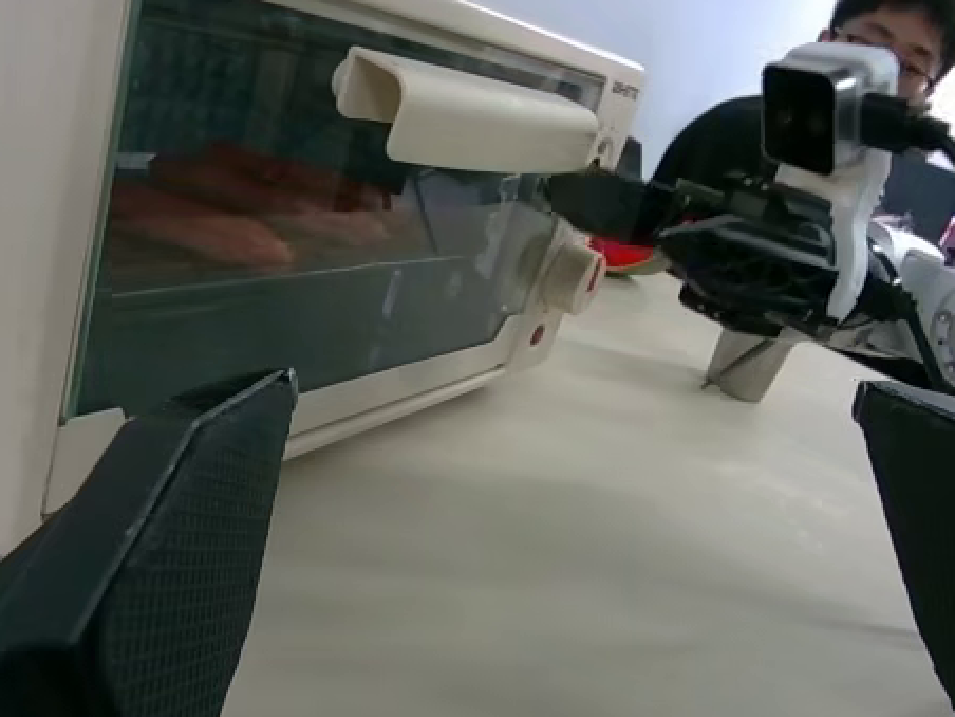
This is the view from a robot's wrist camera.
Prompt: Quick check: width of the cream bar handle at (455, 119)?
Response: 0.030 m

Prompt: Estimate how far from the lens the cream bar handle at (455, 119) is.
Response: 0.264 m

